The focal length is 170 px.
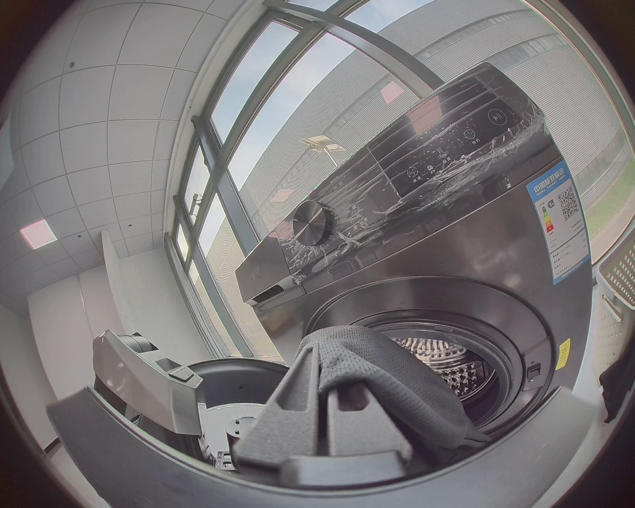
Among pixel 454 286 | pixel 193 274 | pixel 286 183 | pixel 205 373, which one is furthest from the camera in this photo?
pixel 193 274

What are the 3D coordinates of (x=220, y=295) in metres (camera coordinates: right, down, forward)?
(-1.405, 0.599, 2.245)

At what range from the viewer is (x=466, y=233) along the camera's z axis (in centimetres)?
13.5

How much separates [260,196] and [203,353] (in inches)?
133.37

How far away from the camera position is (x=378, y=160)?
0.167 meters

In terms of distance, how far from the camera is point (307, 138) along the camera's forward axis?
93.9cm

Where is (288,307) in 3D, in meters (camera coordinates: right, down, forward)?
(-0.056, 0.101, 0.315)

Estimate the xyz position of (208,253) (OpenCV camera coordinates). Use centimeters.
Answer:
(-156.1, 0.0, 220.6)

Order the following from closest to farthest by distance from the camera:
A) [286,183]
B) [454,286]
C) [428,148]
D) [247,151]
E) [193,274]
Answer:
[428,148]
[454,286]
[286,183]
[247,151]
[193,274]

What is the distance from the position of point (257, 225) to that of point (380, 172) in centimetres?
136.8

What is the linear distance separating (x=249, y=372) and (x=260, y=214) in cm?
125.2

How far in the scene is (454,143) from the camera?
0.115 m

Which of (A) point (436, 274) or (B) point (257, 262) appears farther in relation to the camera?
(B) point (257, 262)

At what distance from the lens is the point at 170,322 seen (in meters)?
2.581

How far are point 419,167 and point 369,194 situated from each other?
0.059 meters

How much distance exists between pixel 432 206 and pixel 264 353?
2342 mm

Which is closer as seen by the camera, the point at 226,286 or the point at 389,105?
the point at 389,105

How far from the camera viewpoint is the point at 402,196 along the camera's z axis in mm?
155

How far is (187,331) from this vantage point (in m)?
2.735

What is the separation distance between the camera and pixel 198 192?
1.930m

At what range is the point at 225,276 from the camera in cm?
200.2

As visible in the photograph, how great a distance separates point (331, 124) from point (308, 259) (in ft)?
3.088
